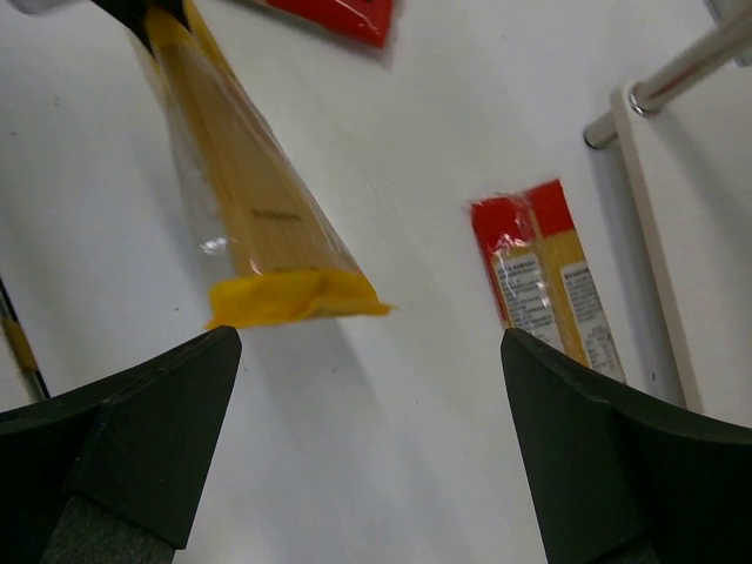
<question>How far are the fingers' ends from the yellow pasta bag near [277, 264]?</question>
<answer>5.8 cm.</answer>
